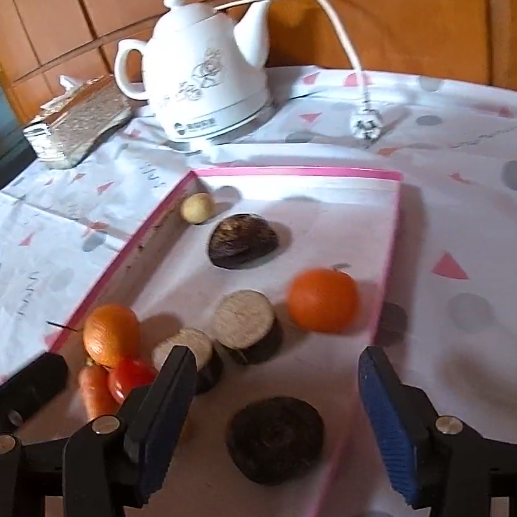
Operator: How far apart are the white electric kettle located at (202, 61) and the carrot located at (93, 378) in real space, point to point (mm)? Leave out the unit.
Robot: 330
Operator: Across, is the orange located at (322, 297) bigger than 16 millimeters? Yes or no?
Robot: Yes
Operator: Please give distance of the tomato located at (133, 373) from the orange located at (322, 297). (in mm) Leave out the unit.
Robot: 111
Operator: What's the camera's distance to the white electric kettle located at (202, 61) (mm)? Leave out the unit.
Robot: 358
